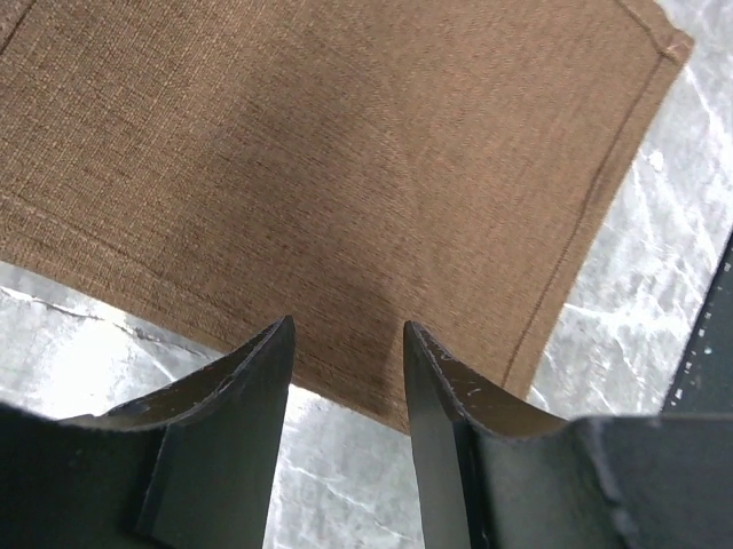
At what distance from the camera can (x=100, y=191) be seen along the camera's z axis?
0.468 ft

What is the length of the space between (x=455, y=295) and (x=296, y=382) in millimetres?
78

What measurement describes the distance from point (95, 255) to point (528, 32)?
7.81 inches

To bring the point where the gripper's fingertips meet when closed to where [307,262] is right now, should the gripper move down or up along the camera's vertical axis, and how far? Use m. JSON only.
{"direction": "up", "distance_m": 0.023}

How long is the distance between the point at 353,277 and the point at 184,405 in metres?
0.11

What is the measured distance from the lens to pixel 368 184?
0.578 feet

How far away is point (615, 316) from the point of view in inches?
9.35

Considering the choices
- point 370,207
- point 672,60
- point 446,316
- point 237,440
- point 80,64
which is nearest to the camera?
point 237,440

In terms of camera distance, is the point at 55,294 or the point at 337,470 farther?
the point at 337,470

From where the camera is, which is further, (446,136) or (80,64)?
(446,136)

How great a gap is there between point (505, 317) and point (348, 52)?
0.437 ft

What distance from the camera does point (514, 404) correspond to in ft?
0.26

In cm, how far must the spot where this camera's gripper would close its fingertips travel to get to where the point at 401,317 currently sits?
4.3

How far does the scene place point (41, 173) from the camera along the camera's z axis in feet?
0.45

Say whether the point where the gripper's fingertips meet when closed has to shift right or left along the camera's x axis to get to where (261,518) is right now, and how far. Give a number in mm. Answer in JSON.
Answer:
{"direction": "left", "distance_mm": 19}

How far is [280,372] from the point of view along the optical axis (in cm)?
12.7

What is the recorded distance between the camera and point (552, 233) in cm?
21.4

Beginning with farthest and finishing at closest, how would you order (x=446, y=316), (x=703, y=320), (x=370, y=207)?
(x=703, y=320), (x=446, y=316), (x=370, y=207)

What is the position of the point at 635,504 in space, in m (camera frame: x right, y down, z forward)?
(0.018, 0.015, 0.030)

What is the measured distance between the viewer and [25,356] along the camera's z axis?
15.3cm

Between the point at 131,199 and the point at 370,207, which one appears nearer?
the point at 131,199

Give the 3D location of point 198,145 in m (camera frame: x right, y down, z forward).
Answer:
(-0.057, -0.045, 0.153)

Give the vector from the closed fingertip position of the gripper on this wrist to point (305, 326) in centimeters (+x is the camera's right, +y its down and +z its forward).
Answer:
(-1.7, 0.1, 2.2)

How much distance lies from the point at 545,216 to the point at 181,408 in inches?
7.35

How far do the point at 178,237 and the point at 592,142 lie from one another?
0.633 ft

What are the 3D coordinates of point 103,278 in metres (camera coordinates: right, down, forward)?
(-0.085, 0.000, 0.144)

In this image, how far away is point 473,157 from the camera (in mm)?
196
